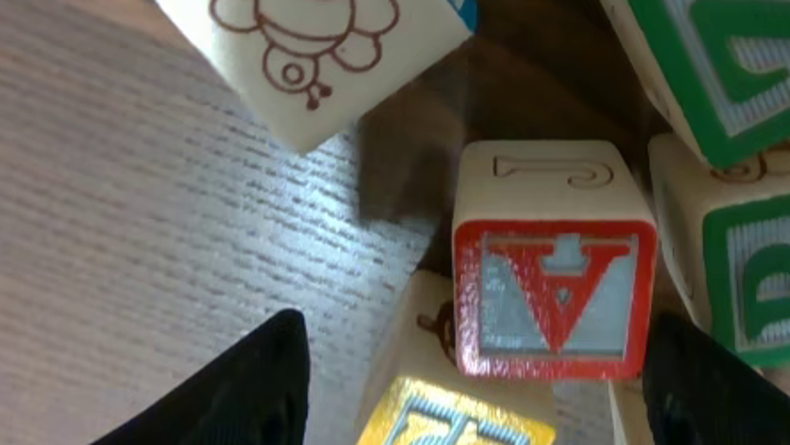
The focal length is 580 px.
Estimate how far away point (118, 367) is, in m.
0.13
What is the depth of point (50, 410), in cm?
13.7
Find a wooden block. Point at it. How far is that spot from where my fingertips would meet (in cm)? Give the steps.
Where the fingertips would meet: at (466, 345), depth ≈ 9.5 cm
Wooden block: at (552, 223), depth ≈ 8.1 cm
Ahead = object depth − fingertip depth = 8.1 − 9.5 = -1.4 cm
Right of the fingertips ≈ 1.2 cm
Down from the fingertips ≈ -2.2 cm
Total distance = √(ahead² + right² + down²) = √((-1.4)² + 1.2² + (-2.2)²) = 2.9 cm
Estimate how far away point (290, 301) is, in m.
0.12
